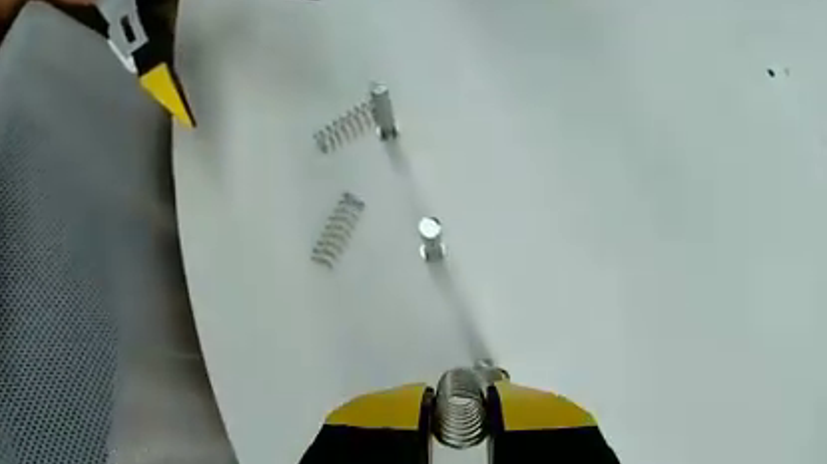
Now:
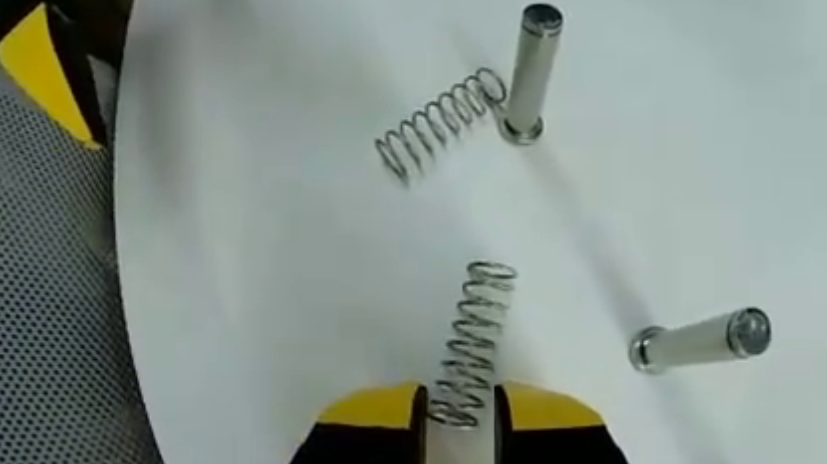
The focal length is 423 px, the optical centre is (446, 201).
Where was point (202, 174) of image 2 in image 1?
[227, 143]
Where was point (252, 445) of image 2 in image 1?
[239, 277]
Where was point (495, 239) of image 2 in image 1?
[364, 185]
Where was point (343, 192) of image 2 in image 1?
[298, 157]
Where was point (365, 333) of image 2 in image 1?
[299, 224]
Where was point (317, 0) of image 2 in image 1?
[296, 44]
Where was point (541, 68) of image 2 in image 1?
[383, 106]
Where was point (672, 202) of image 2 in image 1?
[465, 175]
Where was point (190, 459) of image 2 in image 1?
[205, 288]
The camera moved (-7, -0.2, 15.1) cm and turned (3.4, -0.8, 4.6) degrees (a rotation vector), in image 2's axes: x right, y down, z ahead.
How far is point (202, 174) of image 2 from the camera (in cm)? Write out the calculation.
In image 1: (227, 143)
Lens distortion: too large to triangulate
Depth ≈ 15.8 cm
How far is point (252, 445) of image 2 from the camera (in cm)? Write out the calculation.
In image 1: (239, 277)
Lens distortion: too large to triangulate
Depth ≈ 11.6 cm
